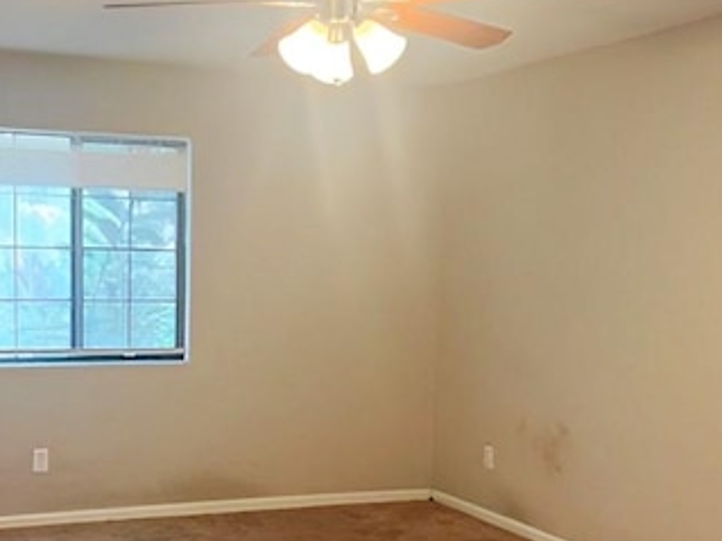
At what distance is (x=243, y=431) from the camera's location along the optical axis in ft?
16.8

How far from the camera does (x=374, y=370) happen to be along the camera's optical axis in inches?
214

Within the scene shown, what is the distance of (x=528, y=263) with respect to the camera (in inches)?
194

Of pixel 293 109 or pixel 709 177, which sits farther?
pixel 293 109

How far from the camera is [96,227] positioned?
16.0 ft

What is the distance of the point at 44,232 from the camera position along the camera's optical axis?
15.6ft

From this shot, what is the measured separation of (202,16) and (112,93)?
109cm

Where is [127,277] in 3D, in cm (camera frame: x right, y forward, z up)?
(-118, 495, -3)

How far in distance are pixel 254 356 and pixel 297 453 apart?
0.58 metres

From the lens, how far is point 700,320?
3990 millimetres

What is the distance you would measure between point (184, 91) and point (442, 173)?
4.85 ft

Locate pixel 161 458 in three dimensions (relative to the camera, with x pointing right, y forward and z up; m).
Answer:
(-1.01, 4.93, -0.96)

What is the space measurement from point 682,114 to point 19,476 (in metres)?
3.34

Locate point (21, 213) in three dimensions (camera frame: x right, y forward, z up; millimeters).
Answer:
(-1644, 4696, 277)

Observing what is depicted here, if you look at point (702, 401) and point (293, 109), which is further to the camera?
point (293, 109)

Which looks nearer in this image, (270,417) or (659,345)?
(659,345)

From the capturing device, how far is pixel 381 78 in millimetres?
5204

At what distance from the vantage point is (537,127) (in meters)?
4.88

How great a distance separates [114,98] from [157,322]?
1.14 meters

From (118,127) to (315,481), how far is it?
2.12 m

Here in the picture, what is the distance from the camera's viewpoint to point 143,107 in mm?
4866
